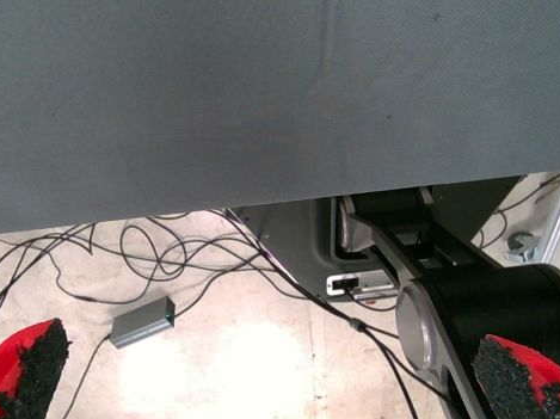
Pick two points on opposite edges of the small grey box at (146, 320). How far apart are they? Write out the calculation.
Physical size ~ 21.3 cm
Edge pixels: (111, 334), (175, 309)
Size in pixels = sqrt((175 - 111)**2 + (334 - 309)**2) = 69 px
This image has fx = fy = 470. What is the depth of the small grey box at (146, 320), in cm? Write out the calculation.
Depth = focal length * physical size / size in pixels = 470 * 21.3 / 69 = 145.1 cm
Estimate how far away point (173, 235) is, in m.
1.300
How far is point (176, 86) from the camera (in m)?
0.206
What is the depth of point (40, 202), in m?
0.235
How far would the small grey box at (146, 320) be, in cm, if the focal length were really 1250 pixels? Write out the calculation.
Depth = focal length * physical size / size in pixels = 1250 * 21.3 / 69 = 385.9 cm
